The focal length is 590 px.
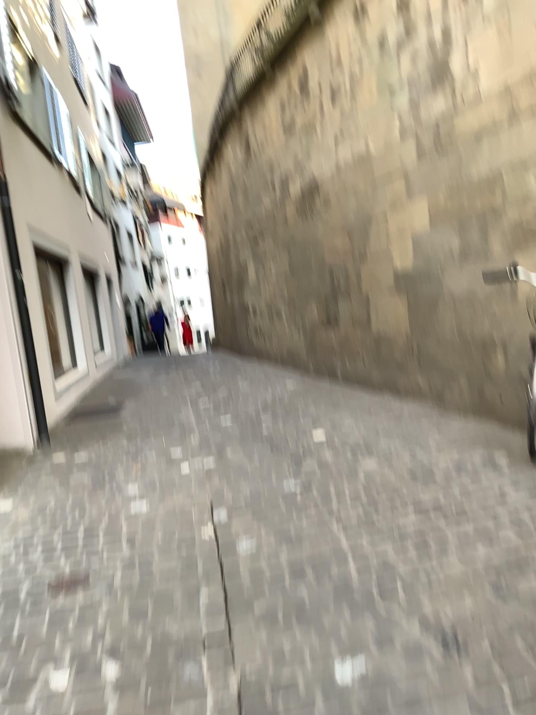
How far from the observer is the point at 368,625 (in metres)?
2.29

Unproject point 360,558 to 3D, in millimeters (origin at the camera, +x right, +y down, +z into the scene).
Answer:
(455, 1017, 2887)

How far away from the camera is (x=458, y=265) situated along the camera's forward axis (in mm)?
4523

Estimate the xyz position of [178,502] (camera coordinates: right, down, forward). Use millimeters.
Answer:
(-589, 1023, 3961)

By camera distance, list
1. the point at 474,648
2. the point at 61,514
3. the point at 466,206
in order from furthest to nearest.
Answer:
the point at 466,206 > the point at 61,514 > the point at 474,648

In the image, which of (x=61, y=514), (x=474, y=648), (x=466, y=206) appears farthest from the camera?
(x=466, y=206)

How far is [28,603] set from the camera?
105 inches

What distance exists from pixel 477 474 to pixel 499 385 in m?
0.75

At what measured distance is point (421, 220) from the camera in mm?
4926

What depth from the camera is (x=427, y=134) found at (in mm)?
4785

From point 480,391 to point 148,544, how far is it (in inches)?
105

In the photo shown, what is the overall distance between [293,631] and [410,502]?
4.75 feet

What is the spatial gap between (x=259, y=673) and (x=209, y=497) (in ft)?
6.52

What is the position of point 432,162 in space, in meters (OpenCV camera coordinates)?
(1.32, -1.50, 4.73)

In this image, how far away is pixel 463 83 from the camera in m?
4.33

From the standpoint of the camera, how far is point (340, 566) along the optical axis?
282 cm

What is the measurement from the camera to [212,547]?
3.21 metres

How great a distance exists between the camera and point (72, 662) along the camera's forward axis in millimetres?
2205

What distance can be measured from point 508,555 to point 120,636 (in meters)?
1.74

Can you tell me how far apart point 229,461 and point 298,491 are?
1.00 metres

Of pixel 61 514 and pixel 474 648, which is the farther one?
pixel 61 514

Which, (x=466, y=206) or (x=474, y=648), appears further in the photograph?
(x=466, y=206)

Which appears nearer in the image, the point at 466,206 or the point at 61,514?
the point at 61,514
